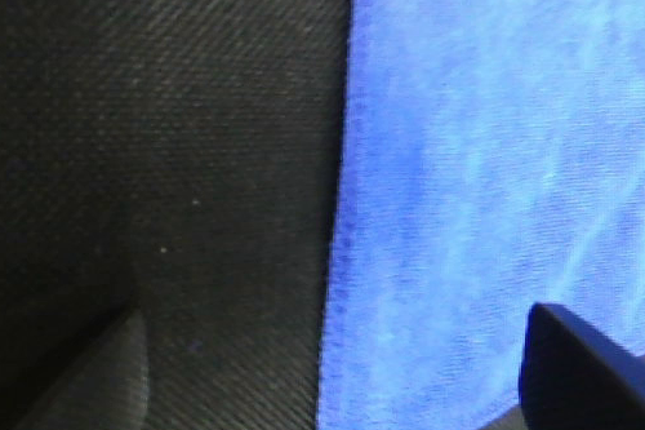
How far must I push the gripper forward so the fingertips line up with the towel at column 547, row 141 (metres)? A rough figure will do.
0.08 metres
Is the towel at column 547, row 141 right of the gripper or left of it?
Right
